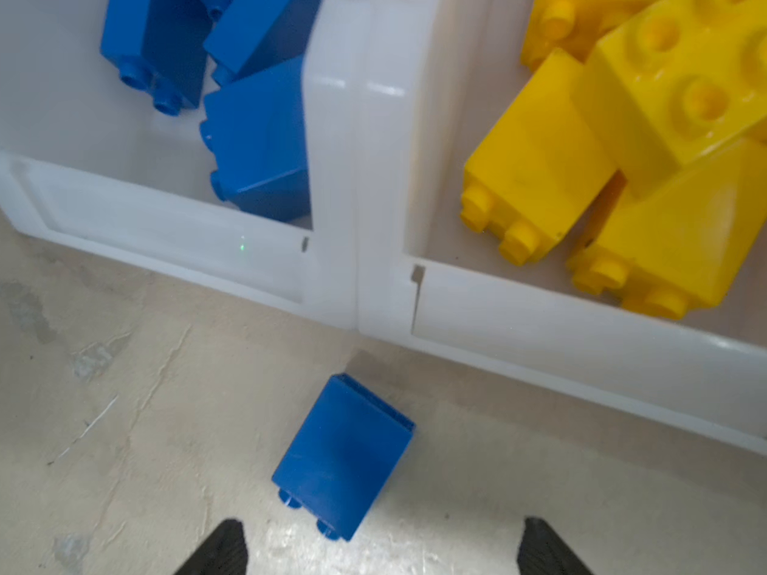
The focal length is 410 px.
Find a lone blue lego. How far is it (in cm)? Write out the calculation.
Location: (343, 454)
Opposite edges: (308, 510), (378, 397)
Size in the image = √((378 − 308)² + (510 − 397)²) = 133 px
Physical size ≈ 4.0 cm
Distance = focal length × physical size ÷ size in the image = 410 × 4.0 ÷ 133 = 12.3 cm
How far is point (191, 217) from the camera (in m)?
0.11
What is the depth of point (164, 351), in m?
0.16
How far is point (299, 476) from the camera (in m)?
0.13
